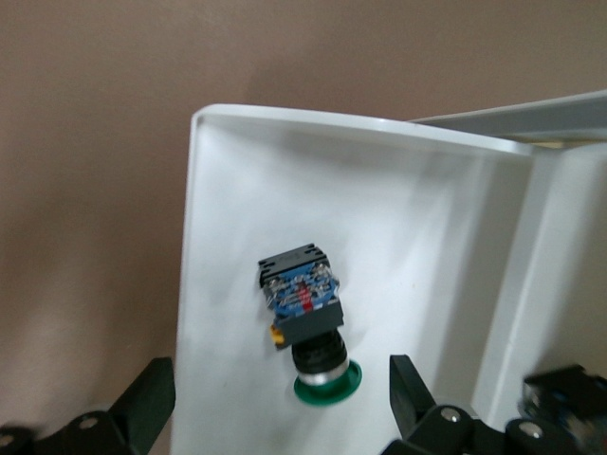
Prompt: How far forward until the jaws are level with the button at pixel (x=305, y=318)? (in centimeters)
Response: 2.1 cm

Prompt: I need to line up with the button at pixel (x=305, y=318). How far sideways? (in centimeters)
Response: 1.1 cm to the right

